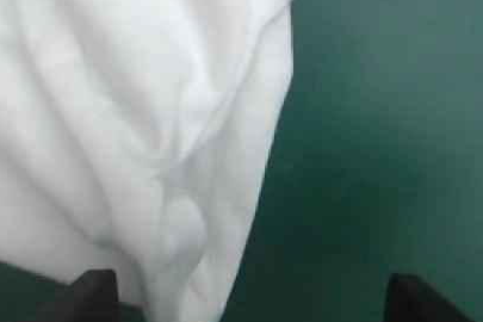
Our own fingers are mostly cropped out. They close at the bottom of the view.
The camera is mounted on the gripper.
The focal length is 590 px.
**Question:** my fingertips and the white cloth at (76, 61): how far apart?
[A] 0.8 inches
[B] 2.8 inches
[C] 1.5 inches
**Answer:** B

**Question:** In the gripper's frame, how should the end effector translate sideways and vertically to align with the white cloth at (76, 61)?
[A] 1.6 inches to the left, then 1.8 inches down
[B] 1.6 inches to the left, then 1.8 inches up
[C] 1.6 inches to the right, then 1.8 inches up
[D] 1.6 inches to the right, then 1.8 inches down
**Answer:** B

